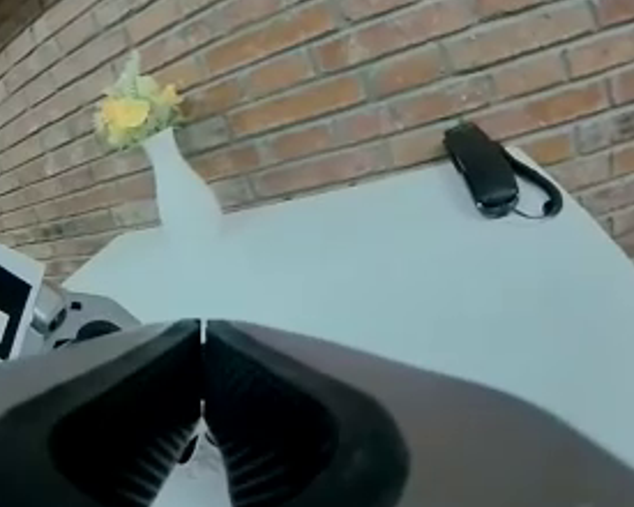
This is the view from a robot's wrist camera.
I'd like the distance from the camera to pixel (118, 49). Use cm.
Approximately 47.8cm.
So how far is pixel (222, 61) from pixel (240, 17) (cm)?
Looks like 7.8cm.
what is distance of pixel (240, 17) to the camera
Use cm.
Maybe 43.7cm.
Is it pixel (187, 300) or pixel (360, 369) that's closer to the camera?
pixel (360, 369)
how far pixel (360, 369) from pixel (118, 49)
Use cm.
Estimated: 65.0cm.
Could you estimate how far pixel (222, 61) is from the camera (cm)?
48.0cm.
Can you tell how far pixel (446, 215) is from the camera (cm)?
Maybe 43.2cm.
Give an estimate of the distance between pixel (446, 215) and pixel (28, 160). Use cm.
Just about 90.4cm.
